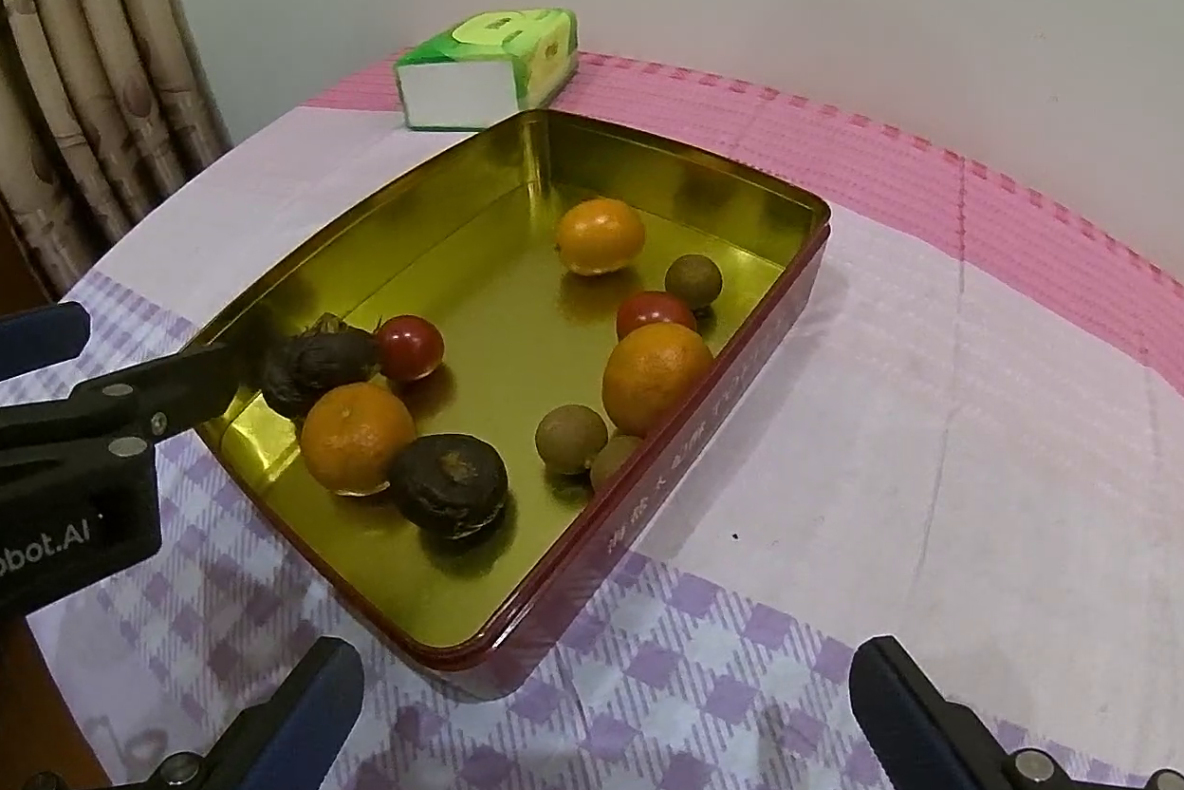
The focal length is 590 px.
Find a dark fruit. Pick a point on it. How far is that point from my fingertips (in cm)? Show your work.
Where the fingertips would meet: pixel (612, 634), depth: about 12.9 cm
Dark fruit: pixel (450, 485), depth: about 17.9 cm
Ahead = object depth - fingertip depth = 17.9 - 12.9 = 5.0 cm
Right of the fingertips: about -5.0 cm
Down from the fingertips: about -3.3 cm
Straight-line distance = sqrt(ahead^2 + right^2 + down^2) = sqrt(5.0^2 + (-5.0)^2 + (-3.3)^2) = 7.8 cm
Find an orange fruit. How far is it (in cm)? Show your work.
Location: (656, 366)
Edges: (607, 414), (690, 331)
Apparent span = sqrt((690 - 607)^2 + (414 - 331)^2) = 117 px
True span: about 3.9 cm
Distance from the camera = focal length * true span / apparent span = 590 * 3.9 / 117 = 19.7 cm
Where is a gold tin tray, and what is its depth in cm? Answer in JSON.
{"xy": [450, 246], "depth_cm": 27.8}
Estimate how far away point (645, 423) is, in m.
0.191
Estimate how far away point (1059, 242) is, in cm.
30.1
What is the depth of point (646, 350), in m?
0.188
